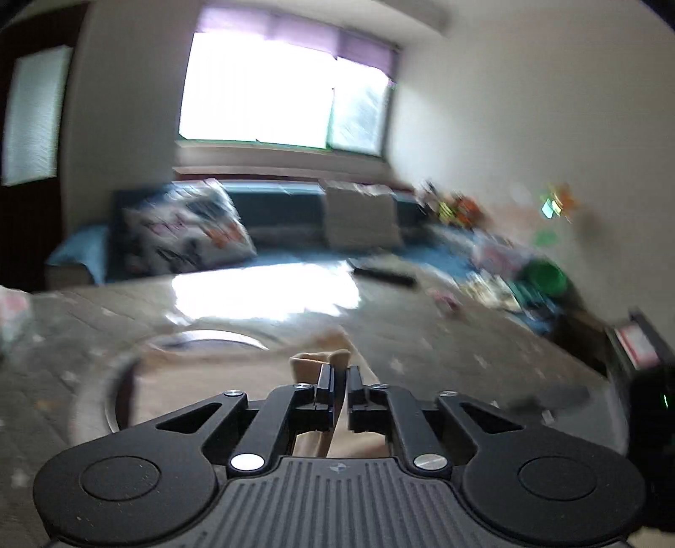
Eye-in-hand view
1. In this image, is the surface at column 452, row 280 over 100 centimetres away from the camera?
yes
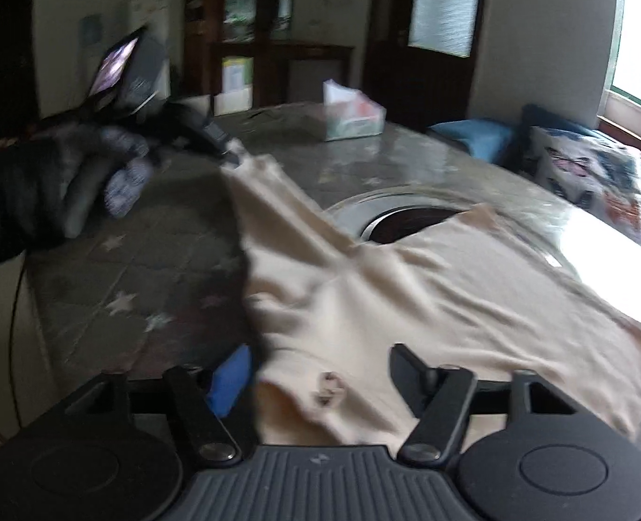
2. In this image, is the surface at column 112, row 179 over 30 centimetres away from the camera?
no
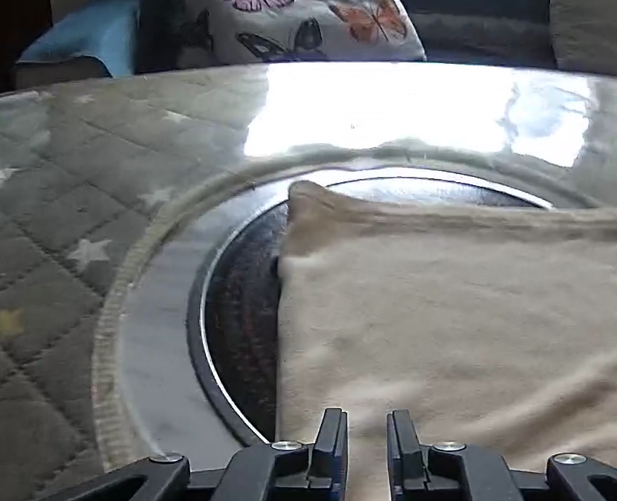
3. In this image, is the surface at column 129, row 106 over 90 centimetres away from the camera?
no
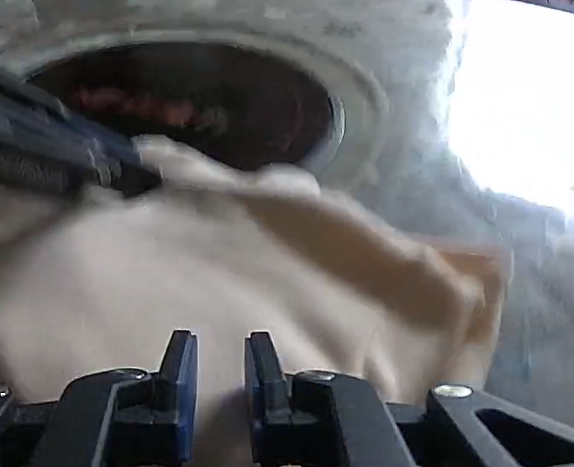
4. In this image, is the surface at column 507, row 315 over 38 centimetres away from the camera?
no
